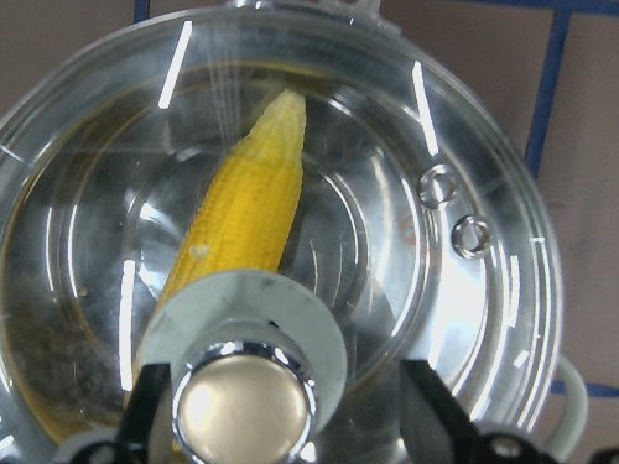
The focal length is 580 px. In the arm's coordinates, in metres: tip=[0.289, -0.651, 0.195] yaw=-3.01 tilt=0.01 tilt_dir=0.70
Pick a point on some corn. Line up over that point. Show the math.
Corn: at (240, 229)
Where the gripper would land: (283, 383)
Offset right in the image ≈ -0.012 m
Offset up in the image ≈ 0.024 m
Image right, in the arm's axes = (cos(yaw), sin(yaw)) = (cos(-3.01), sin(-3.01)) = (-0.991, -0.131)
Image up, in the arm's axes = (-sin(yaw), cos(yaw)) = (0.131, -0.991)
Move = offset right · image right + offset up · image up = -0.012 · (-0.991, -0.131) + 0.024 · (0.131, -0.991) = (0.015, -0.022) m
New position = tip + move = (0.289, -0.651) + (0.015, -0.022) = (0.304, -0.673) m
Distance to move = √(0.015² + (-0.022)²) = 0.027 m
Lined up already (within 0.02 m)? 0.027 ≥ 0.02, so no
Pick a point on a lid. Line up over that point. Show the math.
Lid: at (421, 239)
Where the gripper would land: (283, 383)
Offset right in the image ≈ 0.078 m
Offset up in the image ≈ 0.012 m
Image right, in the arm's axes = (cos(yaw), sin(yaw)) = (cos(-3.01), sin(-3.01)) = (-0.991, -0.131)
Image up, in the arm's axes = (-sin(yaw), cos(yaw)) = (0.131, -0.991)
Move = offset right · image right + offset up · image up = 0.078 · (-0.991, -0.131) + 0.012 · (0.131, -0.991) = (-0.076, -0.022) m
New position = tip + move = (0.289, -0.651) + (-0.076, -0.022) = (0.213, -0.673) m
Distance to move = √((-0.076)² + (-0.022)²) = 0.079 m
Lined up already (within 0.02 m)? 0.079 ≥ 0.02, so no
